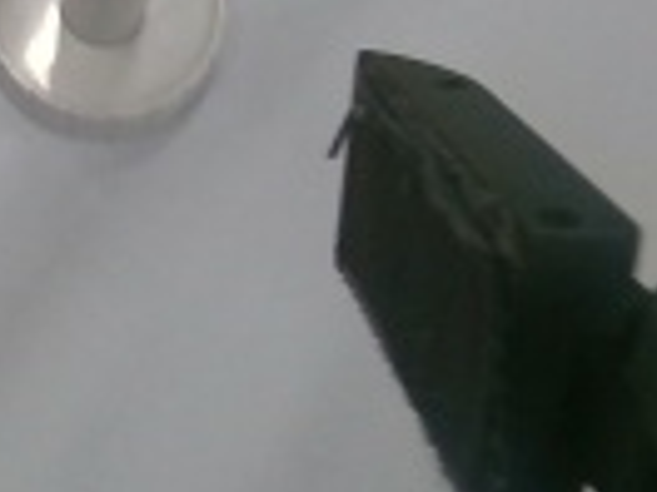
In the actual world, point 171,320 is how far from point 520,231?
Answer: A string stretched from point 171,320 to point 520,231 would measure 178 mm.
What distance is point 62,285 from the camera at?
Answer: The estimated depth of point 62,285 from the camera is 247 mm.
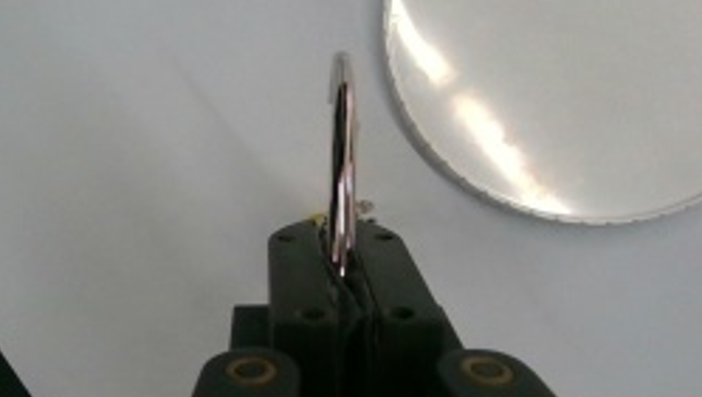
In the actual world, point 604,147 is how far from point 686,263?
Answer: A string stretched from point 604,147 to point 686,263 would measure 60 mm.
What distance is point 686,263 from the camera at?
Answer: The estimated depth of point 686,263 from the camera is 268 mm.
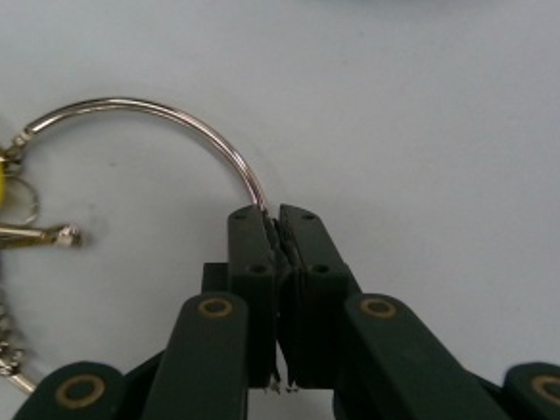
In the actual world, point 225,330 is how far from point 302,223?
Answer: A string stretched from point 225,330 to point 302,223 would measure 32 mm.
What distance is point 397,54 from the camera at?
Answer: The estimated depth of point 397,54 from the camera is 113 mm.
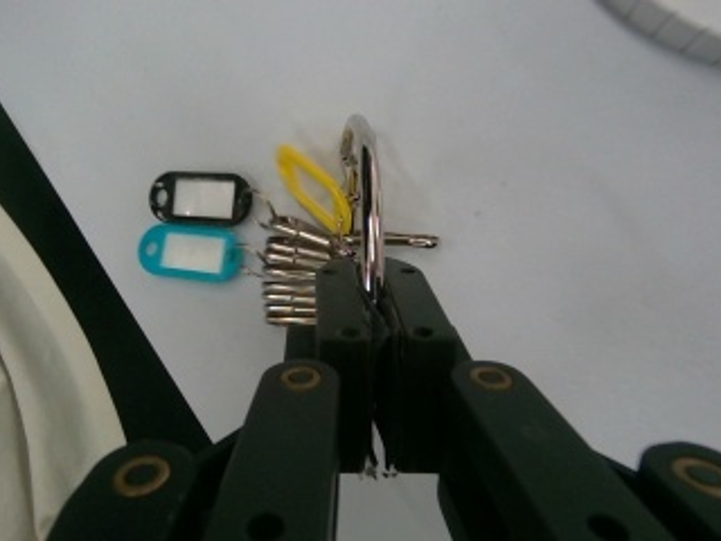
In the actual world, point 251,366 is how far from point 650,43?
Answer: A string stretched from point 251,366 to point 650,43 would measure 181 mm.
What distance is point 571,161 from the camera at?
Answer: The estimated depth of point 571,161 from the camera is 170 mm.
